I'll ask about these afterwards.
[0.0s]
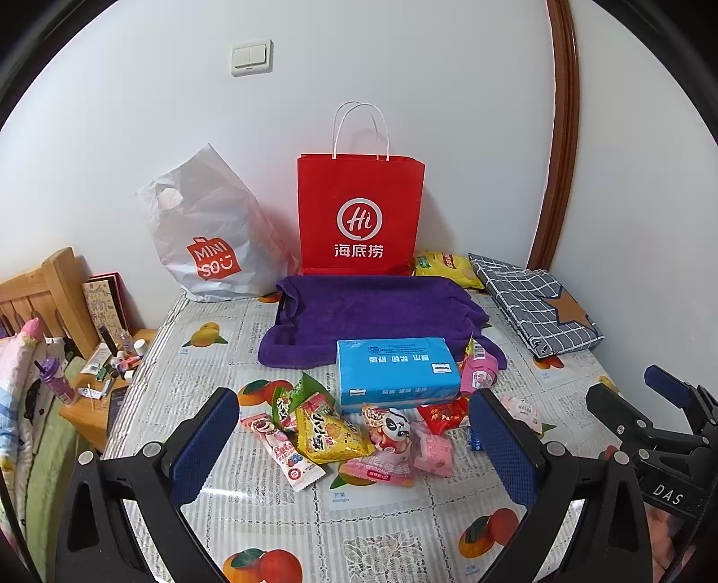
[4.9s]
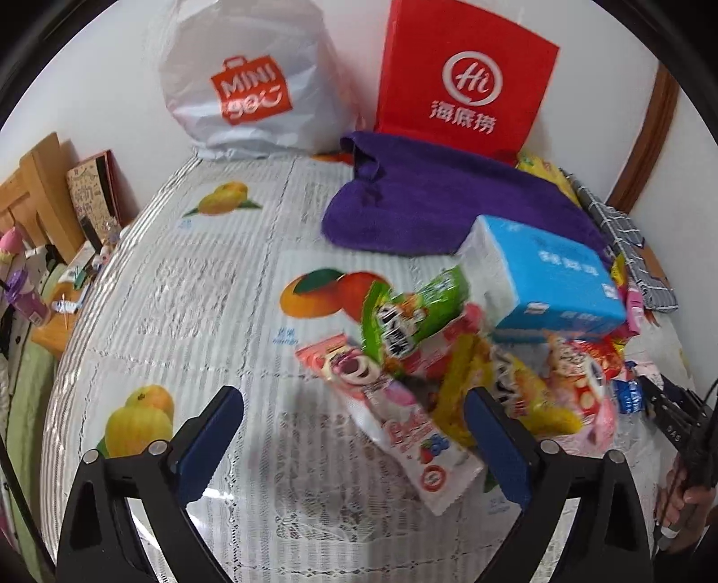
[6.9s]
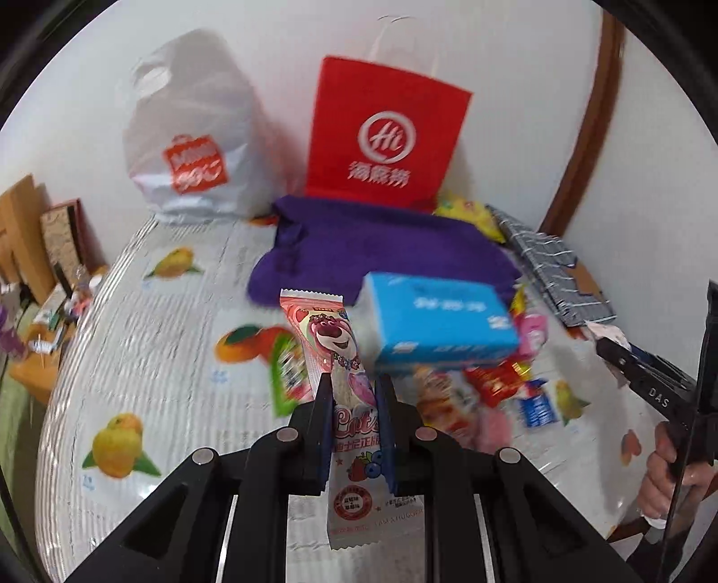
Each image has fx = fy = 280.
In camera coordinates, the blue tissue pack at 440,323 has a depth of 233 millimetres.
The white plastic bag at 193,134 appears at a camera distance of 255 millimetres.
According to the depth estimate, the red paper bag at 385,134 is 350 millimetres from the camera.
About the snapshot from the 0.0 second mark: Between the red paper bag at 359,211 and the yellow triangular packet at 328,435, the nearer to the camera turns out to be the yellow triangular packet.
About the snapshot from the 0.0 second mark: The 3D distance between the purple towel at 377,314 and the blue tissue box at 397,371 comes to 196 millimetres.
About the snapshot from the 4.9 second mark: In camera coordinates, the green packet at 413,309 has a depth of 148 millimetres.
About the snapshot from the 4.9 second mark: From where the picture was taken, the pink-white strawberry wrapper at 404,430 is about 123 millimetres away.
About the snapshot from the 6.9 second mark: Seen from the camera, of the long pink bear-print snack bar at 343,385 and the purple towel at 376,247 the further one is the purple towel.
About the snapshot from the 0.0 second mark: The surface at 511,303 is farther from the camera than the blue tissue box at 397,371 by 166 millimetres.
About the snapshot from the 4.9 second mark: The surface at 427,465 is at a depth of 116 millimetres.
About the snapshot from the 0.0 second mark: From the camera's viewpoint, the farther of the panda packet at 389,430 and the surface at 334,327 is the surface at 334,327.
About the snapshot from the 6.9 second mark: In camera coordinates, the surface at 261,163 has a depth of 339 millimetres.
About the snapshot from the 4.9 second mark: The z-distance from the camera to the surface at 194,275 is 194 millimetres.
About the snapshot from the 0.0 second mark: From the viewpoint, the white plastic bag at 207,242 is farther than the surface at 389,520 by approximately 212 millimetres.
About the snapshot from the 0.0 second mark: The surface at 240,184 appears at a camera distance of 426 millimetres.
